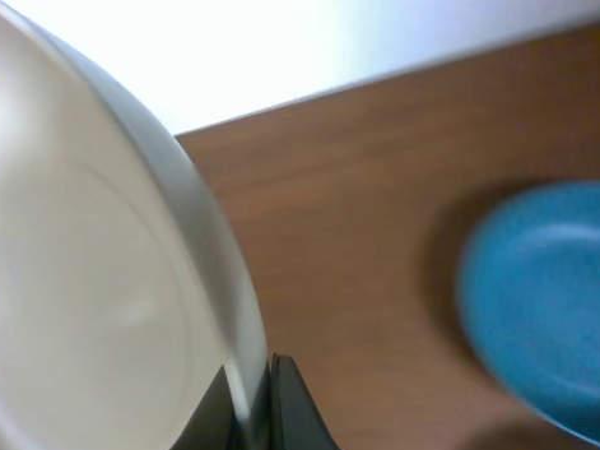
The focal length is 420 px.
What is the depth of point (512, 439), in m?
0.316
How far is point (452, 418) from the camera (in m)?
0.332
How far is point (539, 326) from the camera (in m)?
0.344
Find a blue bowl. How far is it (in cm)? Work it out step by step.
Pixel: (558, 282)
Edges: (558, 185), (558, 425)
Apparent span = 425 - 185 = 240 px
Actual span ≈ 19.8 cm
Distance from the camera = focal length × actual span / apparent span = 420 × 19.8 / 240 = 34.6 cm
